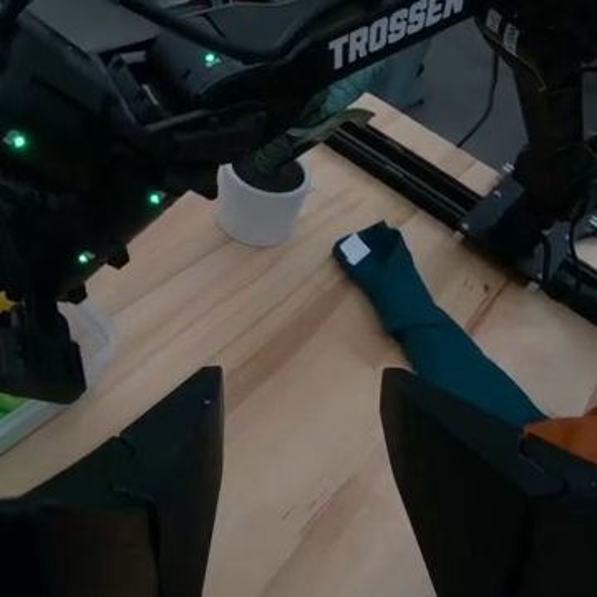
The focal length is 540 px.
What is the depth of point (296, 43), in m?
0.297
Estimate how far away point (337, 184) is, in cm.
72.3
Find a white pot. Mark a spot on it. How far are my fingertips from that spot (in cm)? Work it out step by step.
Where the fingertips would meet: at (305, 397), depth ≈ 11.0 cm
White pot: at (257, 214), depth ≈ 57.7 cm
Forward = object depth − fingertip depth = 57.7 − 11.0 = 46.7 cm
Right of the fingertips ≈ -0.8 cm
Down from the fingertips ≈ -11.5 cm
Distance = √(forward² + right² + down²) = √(46.7² + (-0.8)² + (-11.5)²) = 48.1 cm
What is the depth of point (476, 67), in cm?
339.9
